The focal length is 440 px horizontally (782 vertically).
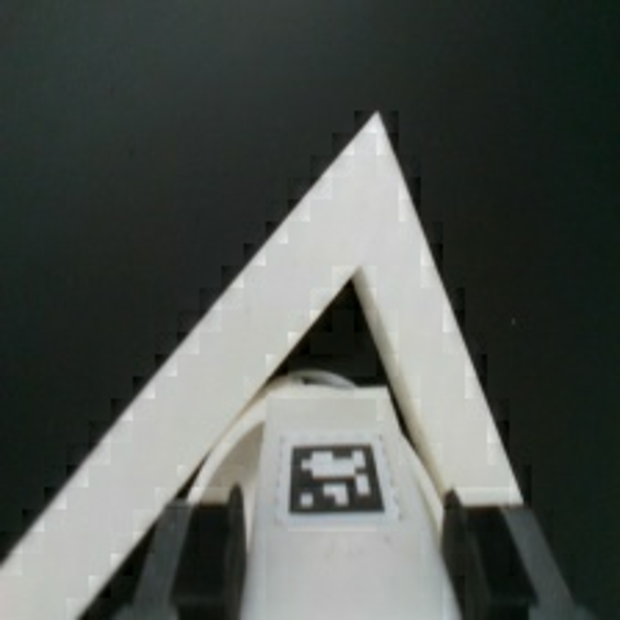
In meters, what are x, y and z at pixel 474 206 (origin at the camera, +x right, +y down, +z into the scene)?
(0.064, -0.022, 0.174)

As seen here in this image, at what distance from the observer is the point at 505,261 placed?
0.576ft

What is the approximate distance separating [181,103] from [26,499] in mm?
100

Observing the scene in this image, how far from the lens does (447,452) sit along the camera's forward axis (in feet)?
0.469

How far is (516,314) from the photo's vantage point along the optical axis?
17.6cm

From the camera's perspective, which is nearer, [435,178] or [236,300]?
[236,300]

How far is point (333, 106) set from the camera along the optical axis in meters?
0.169

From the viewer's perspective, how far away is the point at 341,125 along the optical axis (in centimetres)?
16.9

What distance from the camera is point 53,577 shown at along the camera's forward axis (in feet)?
0.437

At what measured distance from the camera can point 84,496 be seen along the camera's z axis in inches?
5.28

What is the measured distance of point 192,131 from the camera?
16.5 cm

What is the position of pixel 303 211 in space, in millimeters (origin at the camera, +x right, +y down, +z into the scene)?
(-4, -17, 138)

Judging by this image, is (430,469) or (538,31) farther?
(538,31)

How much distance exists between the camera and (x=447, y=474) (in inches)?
5.64

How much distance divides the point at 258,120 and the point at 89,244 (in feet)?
0.221

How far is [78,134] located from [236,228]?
2.37 inches

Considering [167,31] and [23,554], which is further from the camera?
[167,31]

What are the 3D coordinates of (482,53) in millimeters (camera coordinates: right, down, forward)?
(67, -56, 174)

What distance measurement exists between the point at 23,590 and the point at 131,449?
0.040m

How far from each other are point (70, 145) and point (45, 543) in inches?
3.12
